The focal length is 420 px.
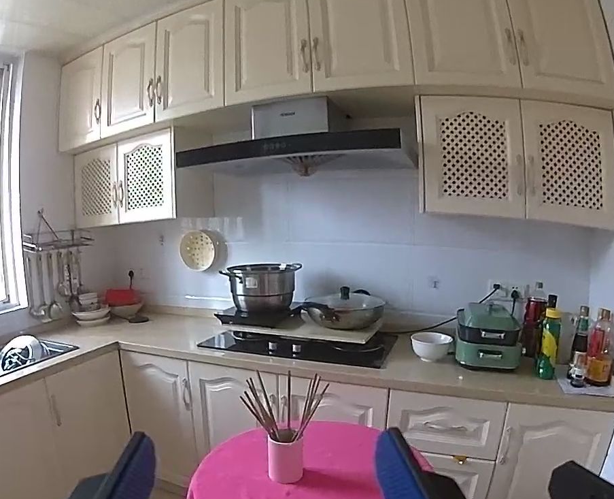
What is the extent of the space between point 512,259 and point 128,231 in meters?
2.09

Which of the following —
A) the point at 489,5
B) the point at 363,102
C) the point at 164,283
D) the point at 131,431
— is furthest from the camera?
the point at 164,283

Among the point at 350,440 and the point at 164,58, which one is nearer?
the point at 350,440

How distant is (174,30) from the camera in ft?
5.54

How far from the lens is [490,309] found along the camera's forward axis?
1428mm

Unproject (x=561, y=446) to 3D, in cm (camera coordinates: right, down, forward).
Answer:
(86.0, 58.5, 108.0)

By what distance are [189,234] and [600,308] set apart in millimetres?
1985

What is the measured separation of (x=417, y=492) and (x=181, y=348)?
1671 mm

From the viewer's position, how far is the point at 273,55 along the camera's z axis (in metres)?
1.53

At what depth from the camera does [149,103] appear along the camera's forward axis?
69.31 inches

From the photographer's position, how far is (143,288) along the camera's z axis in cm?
238.3

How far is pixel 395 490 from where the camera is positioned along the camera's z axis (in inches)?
3.89

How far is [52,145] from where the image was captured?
198.8 centimetres

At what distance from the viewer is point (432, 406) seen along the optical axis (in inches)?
49.39

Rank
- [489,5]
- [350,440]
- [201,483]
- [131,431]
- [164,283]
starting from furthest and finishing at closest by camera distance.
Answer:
[164,283] > [131,431] > [489,5] > [350,440] > [201,483]

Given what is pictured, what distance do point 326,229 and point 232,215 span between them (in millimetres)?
511

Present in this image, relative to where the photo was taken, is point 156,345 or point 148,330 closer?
point 156,345

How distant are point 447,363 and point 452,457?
340 millimetres

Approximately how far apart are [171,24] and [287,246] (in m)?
1.23

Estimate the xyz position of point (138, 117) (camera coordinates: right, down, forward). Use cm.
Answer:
(-76.1, -64.9, 179.2)

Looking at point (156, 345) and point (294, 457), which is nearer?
point (294, 457)

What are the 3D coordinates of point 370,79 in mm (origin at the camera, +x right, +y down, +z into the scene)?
(232, -612, 1402)

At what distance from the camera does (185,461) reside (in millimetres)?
1662
